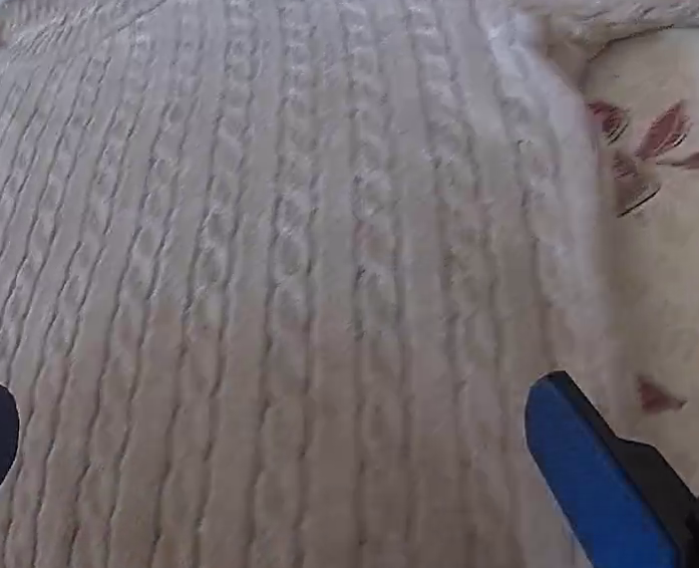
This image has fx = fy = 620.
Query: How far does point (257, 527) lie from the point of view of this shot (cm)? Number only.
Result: 14.7
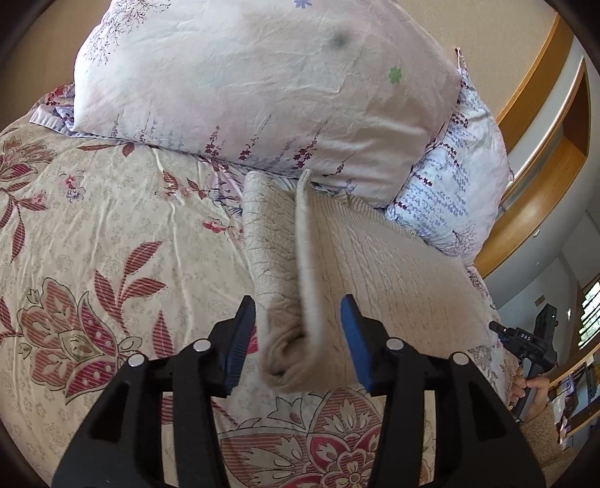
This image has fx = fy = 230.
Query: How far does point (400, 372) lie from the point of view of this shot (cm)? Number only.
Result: 6.2
